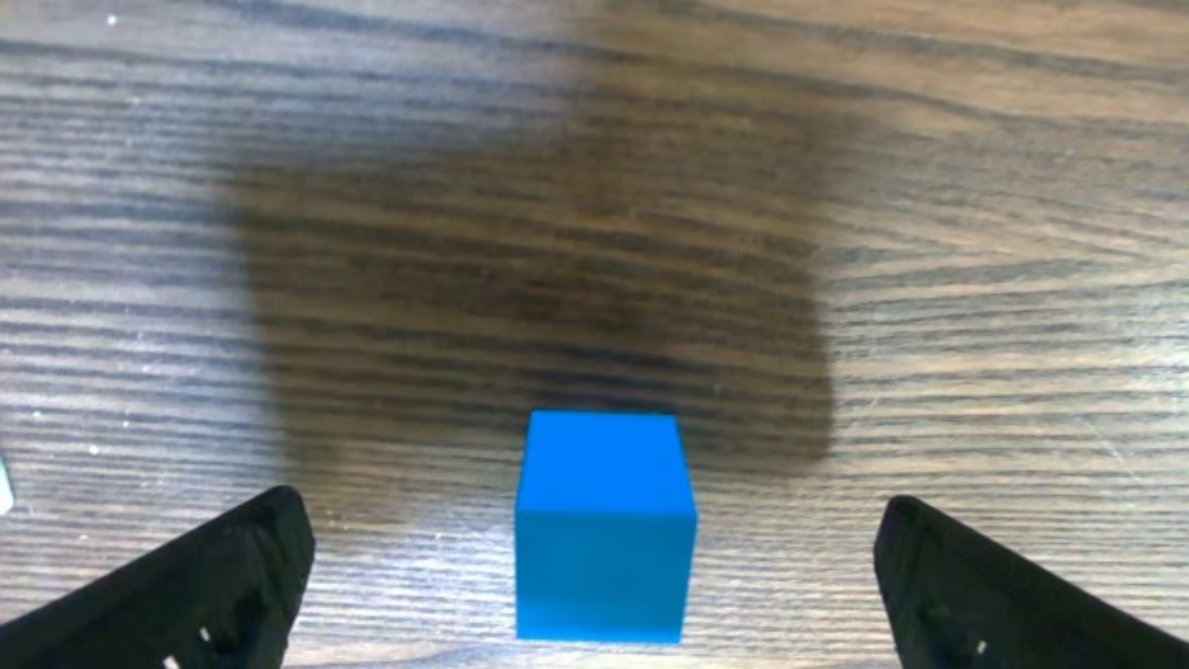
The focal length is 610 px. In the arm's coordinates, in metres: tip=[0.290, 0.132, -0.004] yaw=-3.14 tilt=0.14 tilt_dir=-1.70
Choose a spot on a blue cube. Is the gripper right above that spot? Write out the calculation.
Blue cube: pixel (604, 530)
Spot straight below the gripper: (593, 527)
Error right in the image ≈ 0.002 m
Error up in the image ≈ 0.009 m
Image right, in the arm's axes = (cos(yaw), sin(yaw)) = (cos(-3.14), sin(-3.14)) = (-1.000, -0.002)
Image up, in the arm's axes = (-sin(yaw), cos(yaw)) = (0.002, -1.000)
Move = error right · image right + error up · image up = 0.002 · (-1.000, -0.002) + 0.009 · (0.002, -1.000) = (-0.002, -0.009) m
Target = tip + move = (0.290, 0.132) + (-0.002, -0.009) = (0.288, 0.123) m
Length of the move = √((-0.002)² + (-0.009)²) = 0.009 m
Lined up (within 0.02 m)? 0.009 < 0.02, so yes
